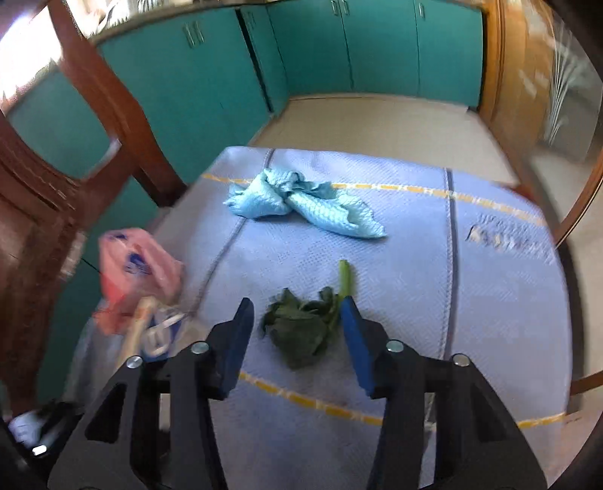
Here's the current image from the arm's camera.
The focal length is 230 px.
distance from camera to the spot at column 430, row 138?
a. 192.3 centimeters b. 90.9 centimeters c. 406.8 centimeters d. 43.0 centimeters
b
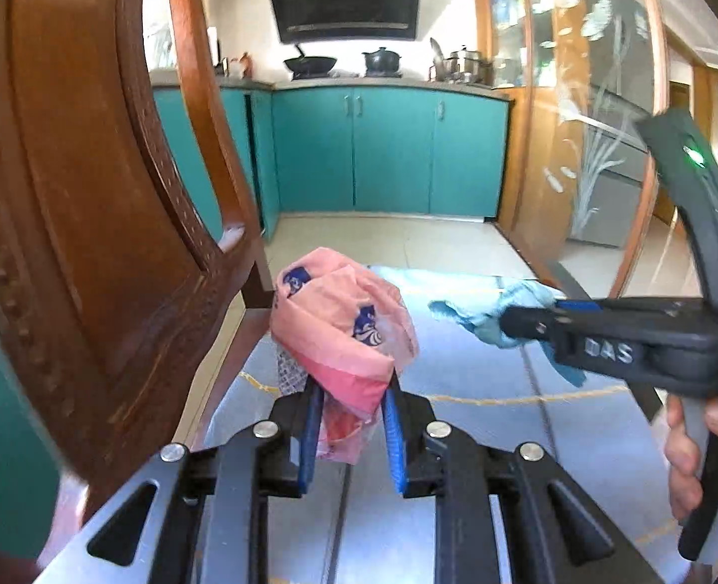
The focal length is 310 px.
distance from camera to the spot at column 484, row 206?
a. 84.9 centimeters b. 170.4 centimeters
b
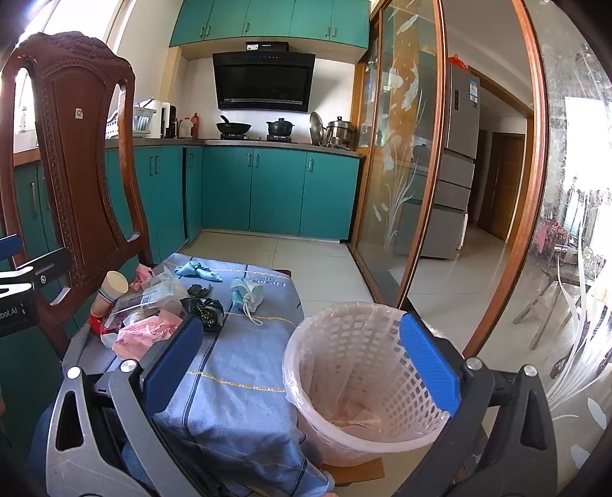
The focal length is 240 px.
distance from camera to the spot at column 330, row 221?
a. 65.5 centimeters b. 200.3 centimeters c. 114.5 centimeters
b
